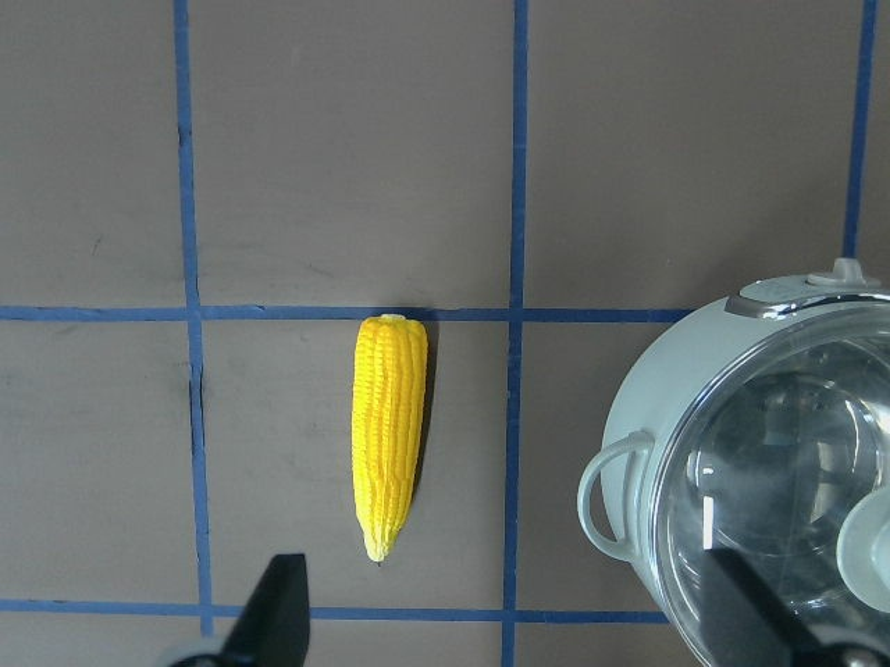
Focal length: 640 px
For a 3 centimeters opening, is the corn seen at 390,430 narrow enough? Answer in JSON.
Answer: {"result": false}
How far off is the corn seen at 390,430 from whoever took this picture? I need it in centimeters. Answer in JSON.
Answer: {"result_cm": 44.2}
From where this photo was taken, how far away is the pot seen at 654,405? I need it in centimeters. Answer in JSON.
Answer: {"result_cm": 39.0}
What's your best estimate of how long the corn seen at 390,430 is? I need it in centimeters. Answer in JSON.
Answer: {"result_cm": 18.5}
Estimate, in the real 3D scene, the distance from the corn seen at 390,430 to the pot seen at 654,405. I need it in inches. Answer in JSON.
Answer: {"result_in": 6.9}
